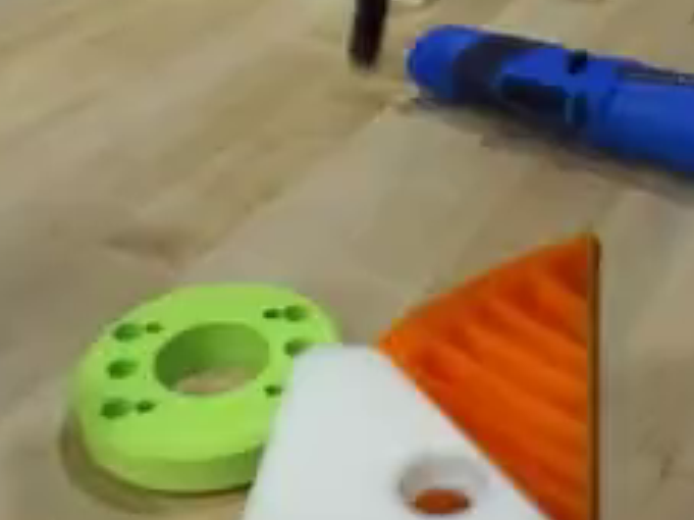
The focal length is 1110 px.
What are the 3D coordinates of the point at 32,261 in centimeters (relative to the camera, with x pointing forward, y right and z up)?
(48.5, -12.3, 0.0)

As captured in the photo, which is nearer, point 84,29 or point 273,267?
point 273,267

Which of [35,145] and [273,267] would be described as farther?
[35,145]

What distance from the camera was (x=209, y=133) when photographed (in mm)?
560

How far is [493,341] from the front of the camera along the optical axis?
0.526 feet

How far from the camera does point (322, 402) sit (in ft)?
0.493

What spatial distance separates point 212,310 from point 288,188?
0.367 ft

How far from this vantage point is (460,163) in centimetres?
52.5

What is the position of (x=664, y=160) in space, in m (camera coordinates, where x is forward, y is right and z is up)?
(0.498, 0.146, 0.046)

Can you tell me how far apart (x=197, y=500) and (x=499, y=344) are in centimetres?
23.4

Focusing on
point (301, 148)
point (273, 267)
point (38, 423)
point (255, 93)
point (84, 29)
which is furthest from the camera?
point (84, 29)

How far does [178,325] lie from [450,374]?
26.6 centimetres

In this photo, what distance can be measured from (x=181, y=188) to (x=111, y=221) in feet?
0.114

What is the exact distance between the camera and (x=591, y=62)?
1.693 feet

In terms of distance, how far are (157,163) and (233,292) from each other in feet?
0.441

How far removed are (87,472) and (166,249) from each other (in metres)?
0.121

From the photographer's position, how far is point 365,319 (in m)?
0.439

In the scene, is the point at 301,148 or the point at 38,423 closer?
the point at 38,423

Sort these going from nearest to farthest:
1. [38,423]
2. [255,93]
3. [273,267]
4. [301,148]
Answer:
[38,423] → [273,267] → [301,148] → [255,93]

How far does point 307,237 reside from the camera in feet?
1.596

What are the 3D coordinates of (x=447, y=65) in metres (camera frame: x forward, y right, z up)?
(0.550, 0.050, 0.096)

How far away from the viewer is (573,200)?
0.495 m

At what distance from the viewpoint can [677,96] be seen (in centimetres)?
48.5
